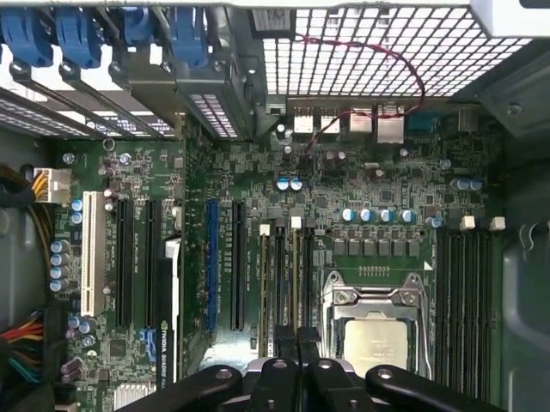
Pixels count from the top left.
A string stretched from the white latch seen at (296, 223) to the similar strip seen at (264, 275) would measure 44 mm.
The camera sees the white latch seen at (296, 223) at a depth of 223 mm.
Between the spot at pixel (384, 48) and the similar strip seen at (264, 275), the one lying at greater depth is the similar strip seen at (264, 275).
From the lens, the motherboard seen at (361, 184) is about 242 mm away.
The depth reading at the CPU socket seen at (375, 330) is 233 mm.
